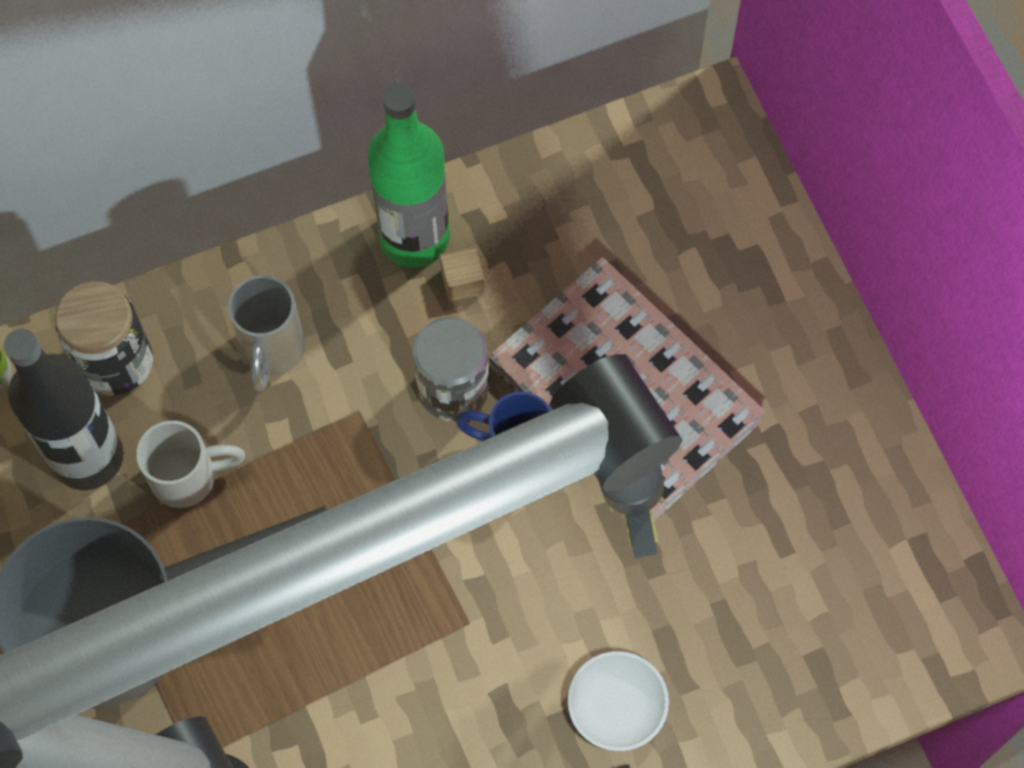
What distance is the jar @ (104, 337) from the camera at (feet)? 7 feet
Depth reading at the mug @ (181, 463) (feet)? 7 feet
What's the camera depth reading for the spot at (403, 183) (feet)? 7 feet
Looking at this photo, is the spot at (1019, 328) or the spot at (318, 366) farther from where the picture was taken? The spot at (318, 366)
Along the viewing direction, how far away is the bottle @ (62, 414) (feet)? 6 feet
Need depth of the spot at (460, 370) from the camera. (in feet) 7 feet
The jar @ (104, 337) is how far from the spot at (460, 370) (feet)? 1 foot
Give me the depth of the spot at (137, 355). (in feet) 7 feet
